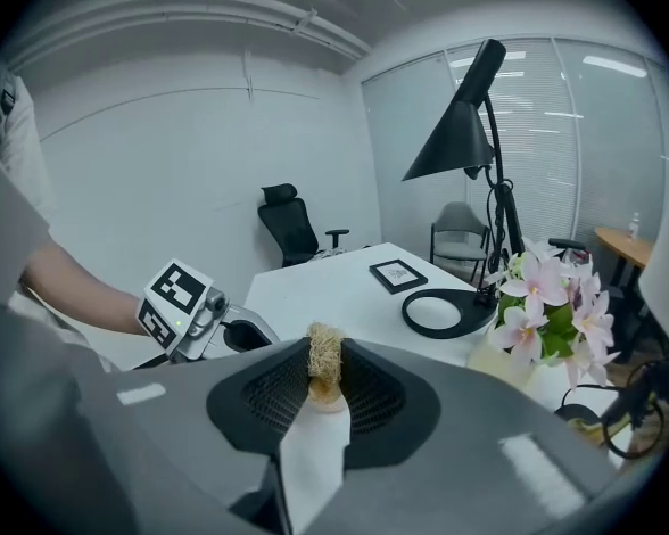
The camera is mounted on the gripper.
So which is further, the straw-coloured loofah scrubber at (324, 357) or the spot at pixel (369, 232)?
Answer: spot at pixel (369, 232)
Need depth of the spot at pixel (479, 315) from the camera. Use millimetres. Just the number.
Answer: 279
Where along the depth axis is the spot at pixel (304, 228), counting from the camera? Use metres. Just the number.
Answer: 1.576
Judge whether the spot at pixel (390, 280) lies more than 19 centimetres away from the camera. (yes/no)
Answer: Yes
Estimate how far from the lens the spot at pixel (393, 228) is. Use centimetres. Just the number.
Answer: 221.4
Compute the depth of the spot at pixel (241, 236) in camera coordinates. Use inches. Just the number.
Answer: 55.0
